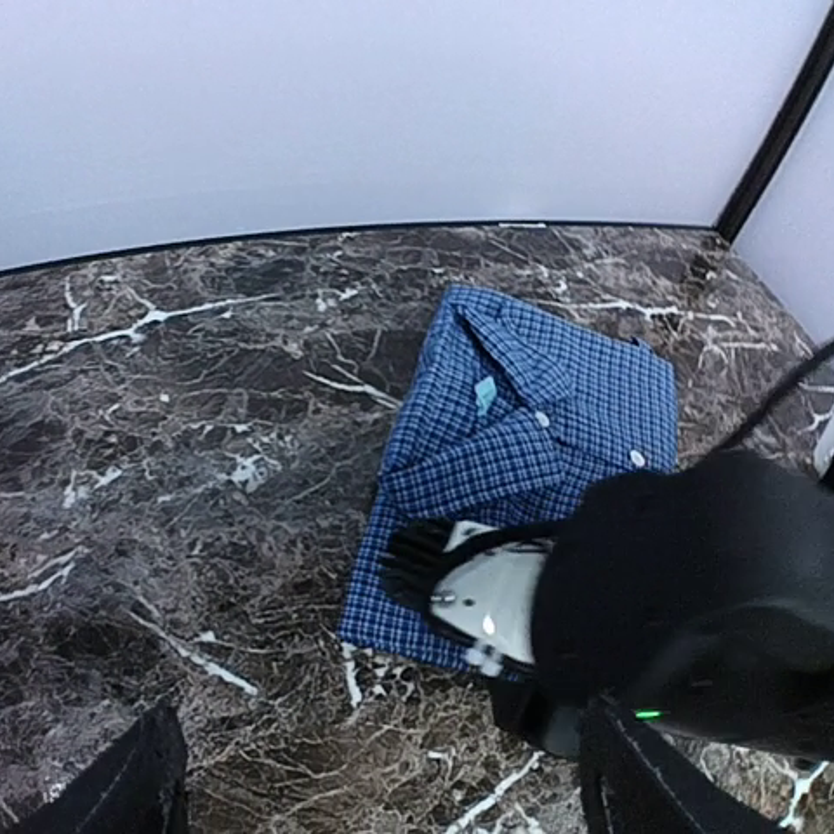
**Question:** How far is it, along the gripper's heading, from the fingertips to the cloth at pixel 581,409?
[A] 6.0 inches
[B] 12.2 inches
**Answer:** [B] 12.2 inches

**Question:** What's the lateral misalignment of the cloth at pixel 581,409 relative to the jaws?
[A] right 5.7 inches
[B] left 5.7 inches
**Answer:** [A] right 5.7 inches

